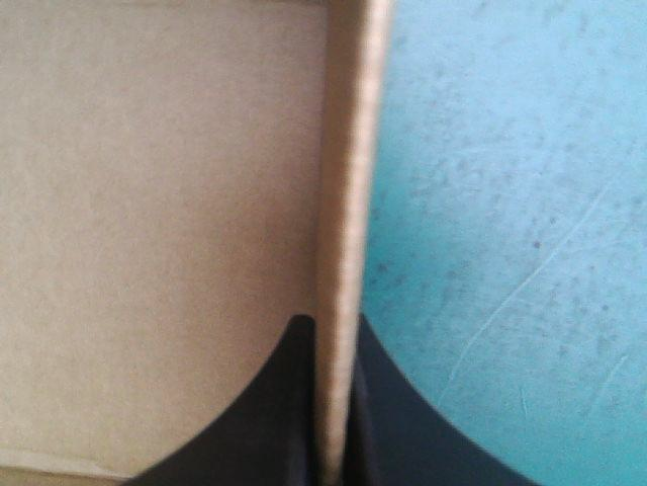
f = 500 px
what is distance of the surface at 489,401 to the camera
17.6cm
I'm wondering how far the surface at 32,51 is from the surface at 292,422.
14.4cm
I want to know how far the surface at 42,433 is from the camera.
18.1cm
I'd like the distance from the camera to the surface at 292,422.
7.5cm
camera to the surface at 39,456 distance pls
18.2cm
